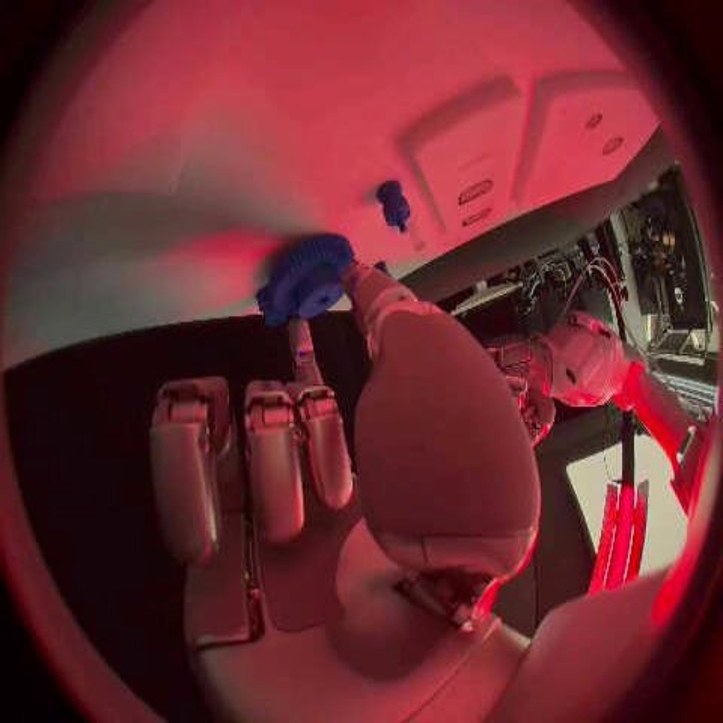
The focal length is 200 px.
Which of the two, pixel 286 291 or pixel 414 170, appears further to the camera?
pixel 286 291

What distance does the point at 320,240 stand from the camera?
10.7 centimetres

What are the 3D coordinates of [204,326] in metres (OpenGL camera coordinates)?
(-0.124, 0.022, -0.139)

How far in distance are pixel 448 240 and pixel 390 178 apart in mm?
113

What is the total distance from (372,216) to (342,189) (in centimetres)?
3.2

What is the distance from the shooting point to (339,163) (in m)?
0.067

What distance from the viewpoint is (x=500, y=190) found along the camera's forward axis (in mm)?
97

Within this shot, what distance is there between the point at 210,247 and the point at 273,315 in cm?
5.8

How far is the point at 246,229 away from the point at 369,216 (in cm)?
6.8

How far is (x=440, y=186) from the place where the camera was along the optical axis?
0.086 m

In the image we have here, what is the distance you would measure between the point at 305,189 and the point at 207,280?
0.233 feet

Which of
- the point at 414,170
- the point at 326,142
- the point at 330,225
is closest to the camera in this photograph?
the point at 326,142

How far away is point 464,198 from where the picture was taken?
10.0cm

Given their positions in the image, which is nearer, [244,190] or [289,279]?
[244,190]

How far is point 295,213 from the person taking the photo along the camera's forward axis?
0.084 m

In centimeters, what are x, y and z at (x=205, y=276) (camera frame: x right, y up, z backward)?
(-8.3, 3.7, -9.1)

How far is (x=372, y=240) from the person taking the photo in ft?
0.442

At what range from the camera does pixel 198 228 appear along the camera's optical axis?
62mm

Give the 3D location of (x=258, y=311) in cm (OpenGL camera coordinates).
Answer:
(-8.6, 3.4, -16.6)

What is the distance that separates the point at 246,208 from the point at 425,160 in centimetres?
7.6

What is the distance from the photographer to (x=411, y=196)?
9.8 centimetres

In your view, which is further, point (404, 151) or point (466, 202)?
point (466, 202)

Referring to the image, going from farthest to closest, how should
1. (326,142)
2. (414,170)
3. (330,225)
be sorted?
(330,225), (414,170), (326,142)
